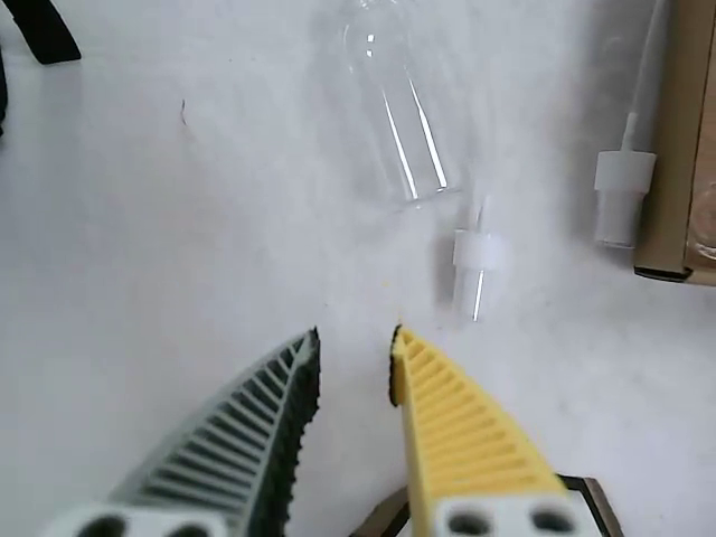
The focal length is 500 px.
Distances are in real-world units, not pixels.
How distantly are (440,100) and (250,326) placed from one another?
0.496 feet

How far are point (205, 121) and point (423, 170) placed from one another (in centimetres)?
12.1

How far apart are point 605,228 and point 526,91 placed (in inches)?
2.98

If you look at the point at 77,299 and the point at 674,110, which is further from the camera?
the point at 77,299

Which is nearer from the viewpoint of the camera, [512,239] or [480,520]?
[480,520]

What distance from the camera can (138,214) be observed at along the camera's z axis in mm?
279

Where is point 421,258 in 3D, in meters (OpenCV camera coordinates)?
(0.032, -0.006, 0.253)

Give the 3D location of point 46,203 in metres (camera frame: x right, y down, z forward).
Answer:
(-0.177, -0.039, 0.288)

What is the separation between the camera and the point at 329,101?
0.851 ft

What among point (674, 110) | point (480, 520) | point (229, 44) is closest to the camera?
point (480, 520)

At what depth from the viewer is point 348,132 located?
25.8 cm

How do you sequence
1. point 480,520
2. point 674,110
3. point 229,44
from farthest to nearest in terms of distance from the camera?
1. point 229,44
2. point 674,110
3. point 480,520

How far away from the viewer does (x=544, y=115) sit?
243 millimetres

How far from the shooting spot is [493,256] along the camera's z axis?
0.246 m

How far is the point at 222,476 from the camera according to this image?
0.085m

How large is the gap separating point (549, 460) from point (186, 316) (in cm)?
19.9

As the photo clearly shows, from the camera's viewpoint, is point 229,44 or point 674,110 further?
point 229,44

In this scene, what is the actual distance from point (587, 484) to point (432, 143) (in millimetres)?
178

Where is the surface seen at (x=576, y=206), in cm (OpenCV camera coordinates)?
(10.4, -3.1, 24.1)

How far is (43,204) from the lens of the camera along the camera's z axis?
0.288 m

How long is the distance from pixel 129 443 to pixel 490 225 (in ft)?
0.746

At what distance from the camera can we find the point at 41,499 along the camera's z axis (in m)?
0.292

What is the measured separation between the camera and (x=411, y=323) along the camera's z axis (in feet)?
0.833
